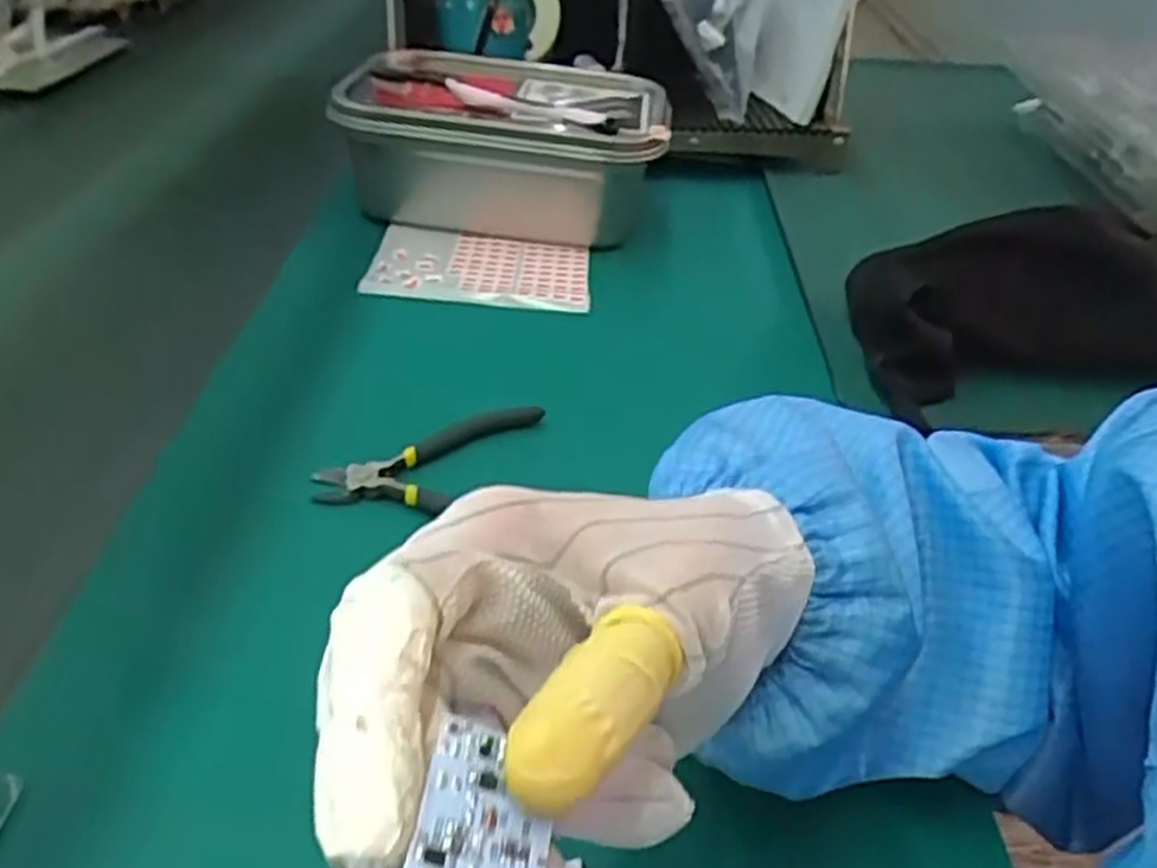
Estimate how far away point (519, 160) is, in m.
0.634
